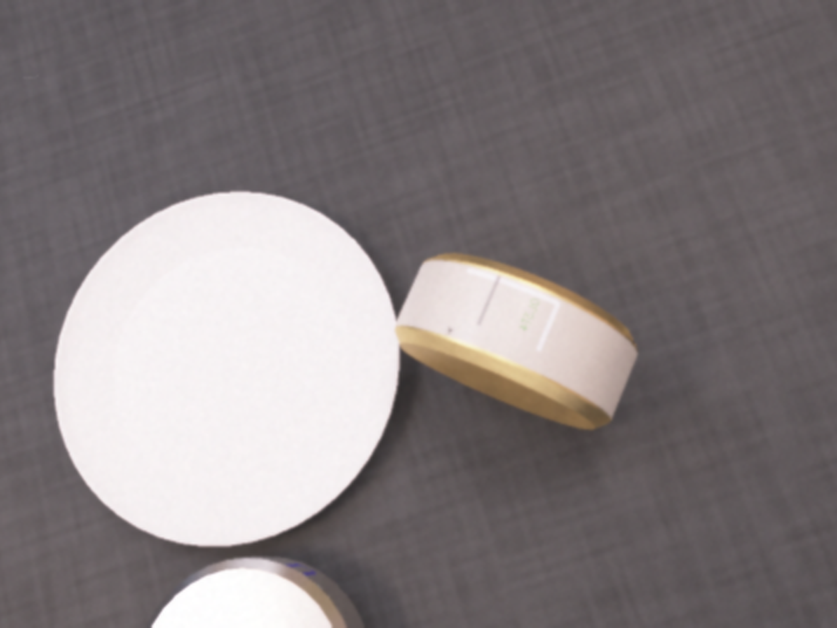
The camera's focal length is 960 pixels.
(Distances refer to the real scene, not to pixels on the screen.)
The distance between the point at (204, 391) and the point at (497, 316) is 154 mm.
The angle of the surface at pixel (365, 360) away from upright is 68 deg.
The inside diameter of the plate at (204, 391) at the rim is 146 mm.
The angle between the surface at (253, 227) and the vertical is 68 deg.
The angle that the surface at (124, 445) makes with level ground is 19 deg.
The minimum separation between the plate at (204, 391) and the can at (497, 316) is 12 mm.
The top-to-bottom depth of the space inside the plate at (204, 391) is 10 mm.
